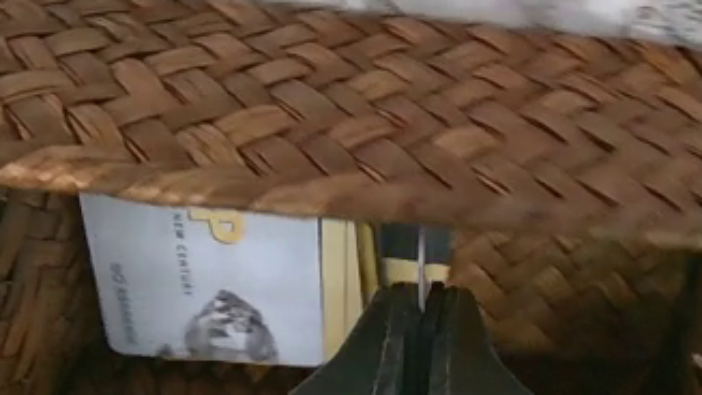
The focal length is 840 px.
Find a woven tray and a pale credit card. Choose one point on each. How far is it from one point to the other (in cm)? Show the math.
Woven tray: pixel (662, 284), depth ≈ 21.4 cm
Pale credit card: pixel (198, 284), depth ≈ 18.5 cm
Difference across the image ≈ 10.9 cm
Depth difference = 21.4 − 18.5 = 2.9 cm
Total distance = √(difference across the image² + depth difference²) = √(10.9² + 2.9²) = 11.3 cm
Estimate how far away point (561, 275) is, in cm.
21.4
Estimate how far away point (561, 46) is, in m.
0.181
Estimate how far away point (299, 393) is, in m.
0.095
